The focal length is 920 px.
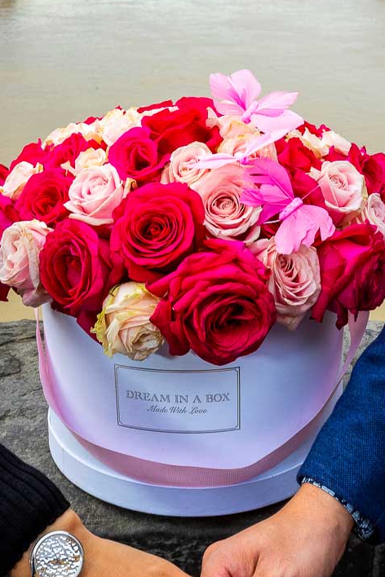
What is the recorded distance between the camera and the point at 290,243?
0.74 meters

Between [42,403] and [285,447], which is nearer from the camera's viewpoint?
[285,447]

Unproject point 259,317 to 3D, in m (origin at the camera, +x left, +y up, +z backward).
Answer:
(-0.05, -0.02, -0.72)

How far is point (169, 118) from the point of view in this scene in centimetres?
88

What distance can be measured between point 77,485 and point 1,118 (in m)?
7.70

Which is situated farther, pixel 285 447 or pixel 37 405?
pixel 37 405

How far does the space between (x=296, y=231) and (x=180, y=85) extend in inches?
357

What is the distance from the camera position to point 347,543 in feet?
2.83

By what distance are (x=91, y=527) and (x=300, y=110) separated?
306 inches

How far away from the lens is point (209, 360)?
0.72m

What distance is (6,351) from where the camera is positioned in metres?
1.27

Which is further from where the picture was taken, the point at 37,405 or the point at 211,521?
the point at 37,405

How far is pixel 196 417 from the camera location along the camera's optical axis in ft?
2.54

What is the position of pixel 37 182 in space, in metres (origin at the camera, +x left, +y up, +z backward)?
(0.14, 0.10, -0.85)

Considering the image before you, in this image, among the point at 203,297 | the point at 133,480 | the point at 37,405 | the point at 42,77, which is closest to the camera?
the point at 203,297

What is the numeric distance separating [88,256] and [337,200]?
224mm

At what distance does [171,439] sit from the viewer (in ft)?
2.59

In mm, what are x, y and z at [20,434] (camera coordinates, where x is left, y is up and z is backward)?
(193, -165, -1043)

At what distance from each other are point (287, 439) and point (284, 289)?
0.52ft

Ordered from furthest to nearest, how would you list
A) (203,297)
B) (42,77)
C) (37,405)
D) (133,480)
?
(42,77)
(37,405)
(133,480)
(203,297)

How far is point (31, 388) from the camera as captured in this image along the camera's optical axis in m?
1.16

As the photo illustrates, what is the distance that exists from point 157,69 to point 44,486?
10.1 m

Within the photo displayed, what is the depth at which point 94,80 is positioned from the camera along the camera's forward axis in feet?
32.9
